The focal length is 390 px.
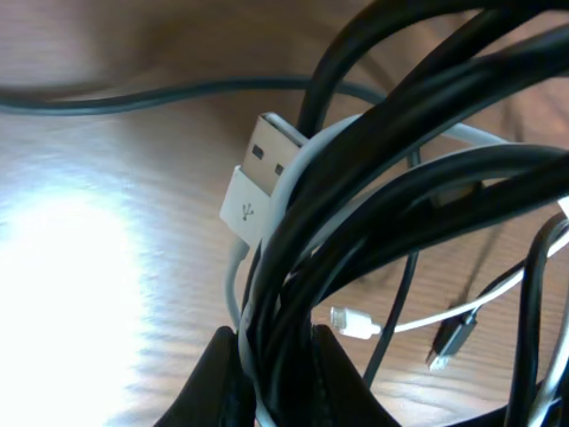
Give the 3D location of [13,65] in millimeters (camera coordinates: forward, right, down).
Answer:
(112, -81, -44)

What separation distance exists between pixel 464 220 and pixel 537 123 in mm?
169

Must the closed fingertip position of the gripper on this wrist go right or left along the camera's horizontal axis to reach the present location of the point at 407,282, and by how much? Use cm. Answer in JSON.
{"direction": "right", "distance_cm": 6.8}

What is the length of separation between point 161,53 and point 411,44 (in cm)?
9.8

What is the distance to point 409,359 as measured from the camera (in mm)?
234

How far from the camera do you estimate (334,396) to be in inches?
2.50

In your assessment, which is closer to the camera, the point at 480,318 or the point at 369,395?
the point at 369,395

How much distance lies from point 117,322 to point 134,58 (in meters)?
0.10

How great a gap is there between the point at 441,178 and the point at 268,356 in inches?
1.98

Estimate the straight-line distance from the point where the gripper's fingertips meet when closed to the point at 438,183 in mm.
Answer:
56

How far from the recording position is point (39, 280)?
0.451 ft

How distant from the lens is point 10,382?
148mm

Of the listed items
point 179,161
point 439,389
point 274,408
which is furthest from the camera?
point 439,389

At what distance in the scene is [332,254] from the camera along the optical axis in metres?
0.08

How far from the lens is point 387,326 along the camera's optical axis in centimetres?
21.5

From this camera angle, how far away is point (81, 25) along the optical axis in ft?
0.37

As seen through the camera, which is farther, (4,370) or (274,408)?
(4,370)

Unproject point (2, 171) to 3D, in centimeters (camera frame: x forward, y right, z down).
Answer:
(12.1, -9.1, -1.4)

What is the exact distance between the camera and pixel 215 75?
13.3 centimetres

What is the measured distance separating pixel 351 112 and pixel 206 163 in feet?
0.20

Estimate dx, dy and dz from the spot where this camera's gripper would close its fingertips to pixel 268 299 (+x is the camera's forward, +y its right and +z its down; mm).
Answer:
(-16, 0, -16)

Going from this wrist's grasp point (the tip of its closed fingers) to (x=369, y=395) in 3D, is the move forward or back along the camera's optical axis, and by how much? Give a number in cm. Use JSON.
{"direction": "back", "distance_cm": 3.1}

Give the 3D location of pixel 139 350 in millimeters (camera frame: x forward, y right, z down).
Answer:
(164, -63, 59)

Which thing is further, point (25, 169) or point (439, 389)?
point (439, 389)

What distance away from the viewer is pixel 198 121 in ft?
0.45

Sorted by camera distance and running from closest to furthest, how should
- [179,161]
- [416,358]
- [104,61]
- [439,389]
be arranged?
1. [104,61]
2. [179,161]
3. [416,358]
4. [439,389]
